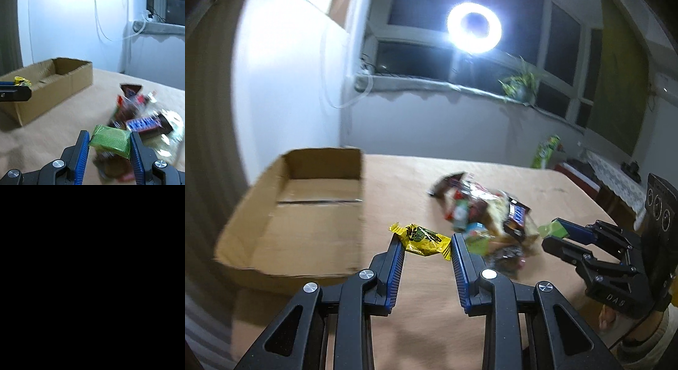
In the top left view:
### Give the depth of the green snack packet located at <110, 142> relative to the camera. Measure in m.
approximately 0.106 metres

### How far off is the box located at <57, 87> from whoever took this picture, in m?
approximately 0.319 metres

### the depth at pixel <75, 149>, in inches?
approximately 3.6 inches

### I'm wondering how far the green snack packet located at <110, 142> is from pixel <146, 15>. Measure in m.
approximately 1.160 metres

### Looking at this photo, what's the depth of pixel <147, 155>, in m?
approximately 0.081 metres

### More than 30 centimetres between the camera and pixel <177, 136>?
no

